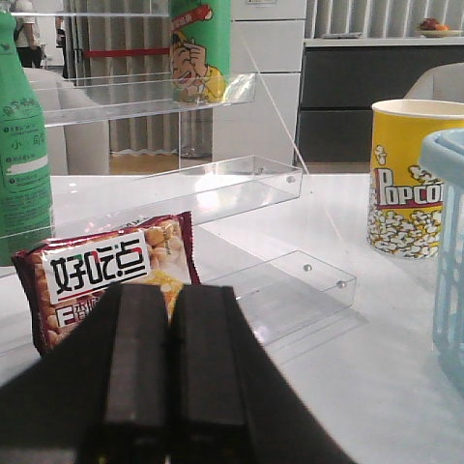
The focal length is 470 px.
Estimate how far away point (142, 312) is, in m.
0.101
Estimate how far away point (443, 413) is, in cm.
35.1
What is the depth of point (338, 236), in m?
0.651
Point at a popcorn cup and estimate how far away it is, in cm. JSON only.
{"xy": [404, 227], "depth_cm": 57.1}
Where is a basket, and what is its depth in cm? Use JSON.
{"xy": [451, 152], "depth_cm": 32.3}
